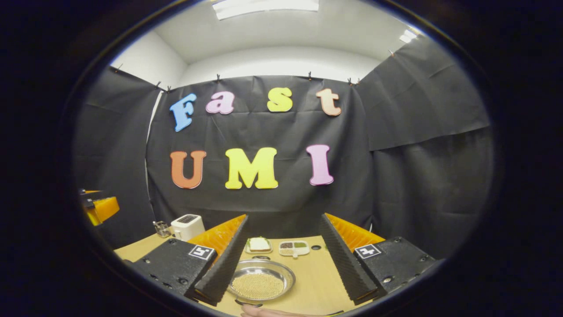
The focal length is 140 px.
Prompt: what depth is the divided tray at pixel [294, 248] at
Response: That's 62.3 cm.

Prompt: what depth is the small dish at pixel [258, 245] at
Response: That's 63.3 cm.

Prompt: what depth is the point at [171, 174] at
Response: That's 80.2 cm.

Prompt: what depth is the toaster at pixel [187, 227] at
Response: That's 53.8 cm.

